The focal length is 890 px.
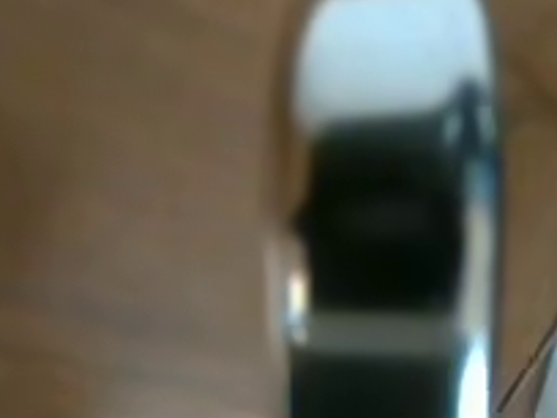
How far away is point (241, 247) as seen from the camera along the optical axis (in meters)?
0.379

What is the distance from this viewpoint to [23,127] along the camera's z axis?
0.303 m

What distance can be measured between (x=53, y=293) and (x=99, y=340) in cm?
2.8

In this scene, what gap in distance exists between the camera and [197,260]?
0.364 metres

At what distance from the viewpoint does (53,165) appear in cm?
31.4

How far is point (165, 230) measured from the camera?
0.351 m

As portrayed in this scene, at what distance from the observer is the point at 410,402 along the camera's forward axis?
0.193 ft

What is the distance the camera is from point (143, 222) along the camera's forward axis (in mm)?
343

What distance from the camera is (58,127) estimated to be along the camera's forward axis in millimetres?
312

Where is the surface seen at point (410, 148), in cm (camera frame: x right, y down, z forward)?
(0.8, -0.4, 5.4)

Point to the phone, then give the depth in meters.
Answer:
(391, 219), 0.054 meters

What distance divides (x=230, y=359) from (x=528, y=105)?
242 mm

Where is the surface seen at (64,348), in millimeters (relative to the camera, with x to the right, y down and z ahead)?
(-74, 49, 331)

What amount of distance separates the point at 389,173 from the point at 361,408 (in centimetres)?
1.6
